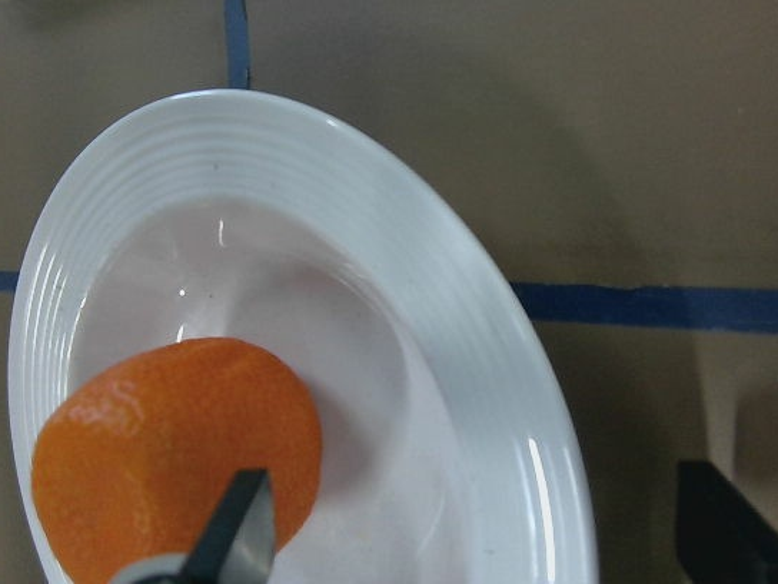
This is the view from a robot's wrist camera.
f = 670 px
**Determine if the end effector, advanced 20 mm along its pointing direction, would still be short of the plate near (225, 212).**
yes

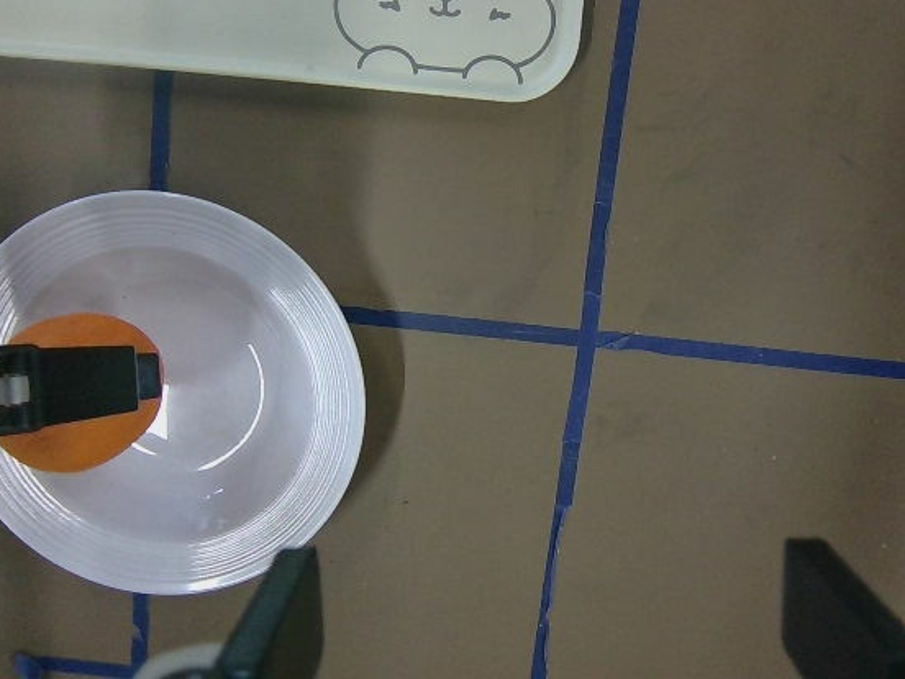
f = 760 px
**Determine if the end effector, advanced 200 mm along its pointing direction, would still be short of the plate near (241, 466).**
yes

